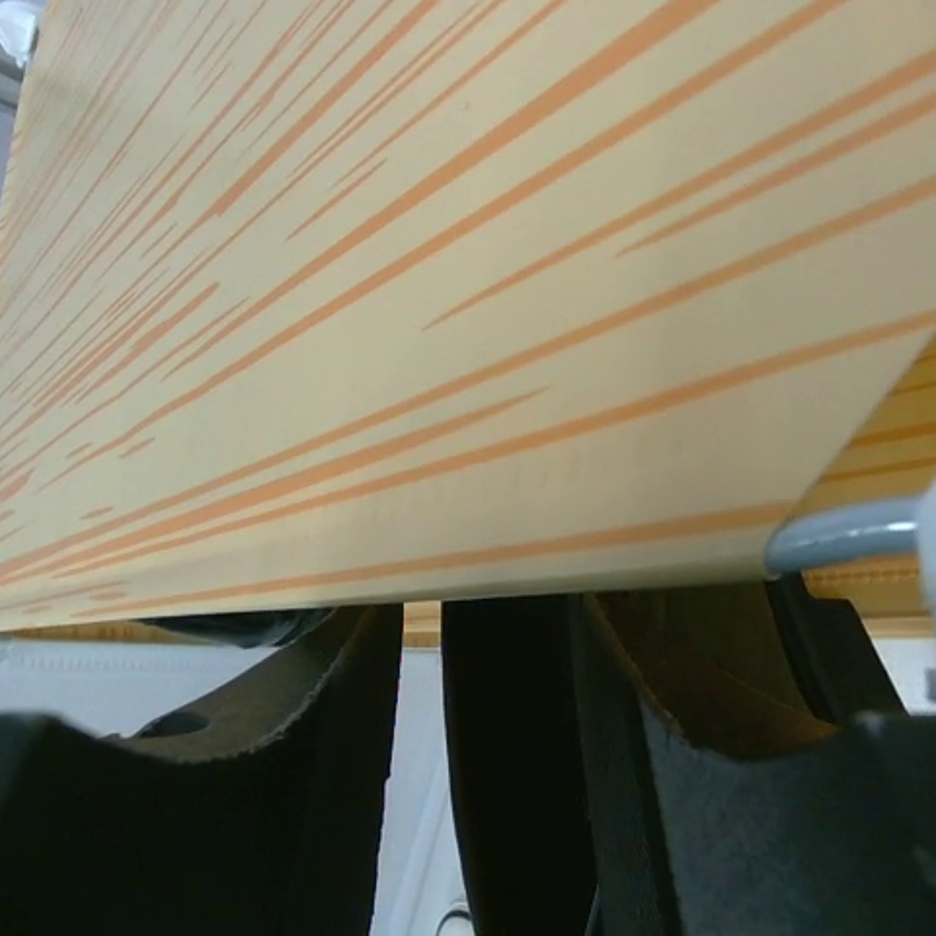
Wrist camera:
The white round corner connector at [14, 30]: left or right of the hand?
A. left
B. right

A

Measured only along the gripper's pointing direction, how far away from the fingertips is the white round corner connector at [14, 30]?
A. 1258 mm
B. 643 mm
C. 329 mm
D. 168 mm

C

